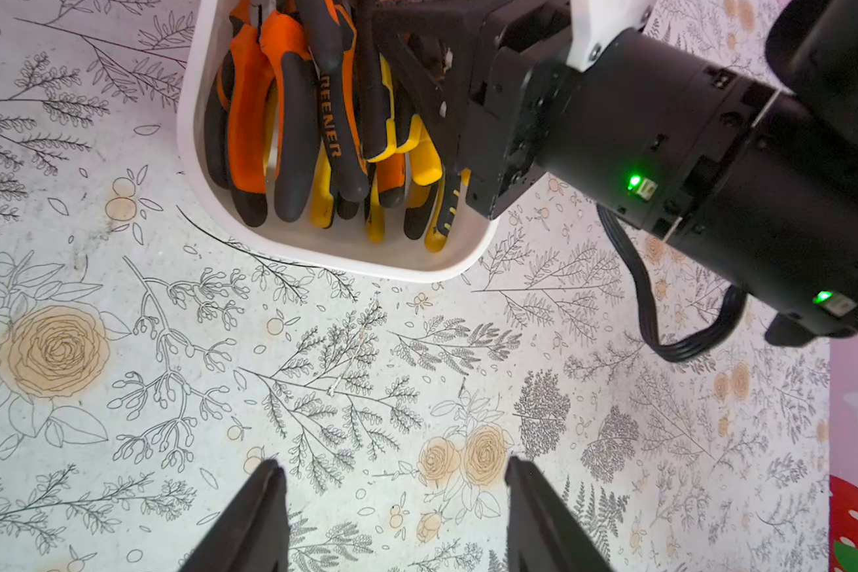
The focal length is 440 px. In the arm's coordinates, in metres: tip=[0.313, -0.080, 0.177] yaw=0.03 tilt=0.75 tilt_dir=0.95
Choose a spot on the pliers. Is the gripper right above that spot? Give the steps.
Pliers: pixel (306, 80)
Where the gripper would land: (260, 355)
Error right in the picture ~ 0.004 m
Error up in the picture ~ 0.120 m
Picture right, in the arm's axes = (cos(yaw), sin(yaw)) = (cos(0.03), sin(0.03)) = (1.000, 0.030)
Picture up, in the arm's axes = (-sin(yaw), cos(yaw)) = (-0.030, 1.000)
Move = error right * picture right + error up * picture up = 0.004 * (1.000, 0.030) + 0.120 * (-0.030, 1.000) = (0.000, 0.120) m
New position = tip + move = (0.313, -0.080) + (0.000, 0.120) = (0.313, 0.040) m
Length of the move = sqrt(0.000**2 + 0.120**2) = 0.120 m
Lined up (within 0.02 m)? 0.120 >= 0.02, so no
